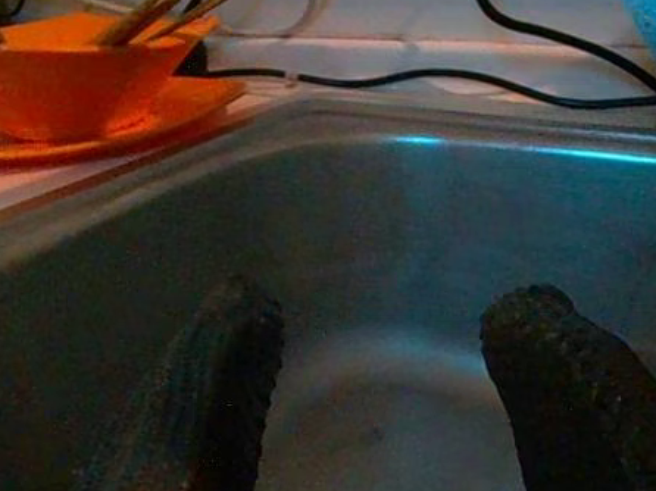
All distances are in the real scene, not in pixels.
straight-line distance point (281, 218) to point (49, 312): 0.144 metres
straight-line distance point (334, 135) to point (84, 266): 0.169 metres
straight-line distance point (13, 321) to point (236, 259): 0.126 metres
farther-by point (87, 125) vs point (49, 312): 0.108 metres
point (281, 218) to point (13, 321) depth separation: 0.118 metres
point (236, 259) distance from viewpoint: 0.337 metres
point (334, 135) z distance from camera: 0.366 metres
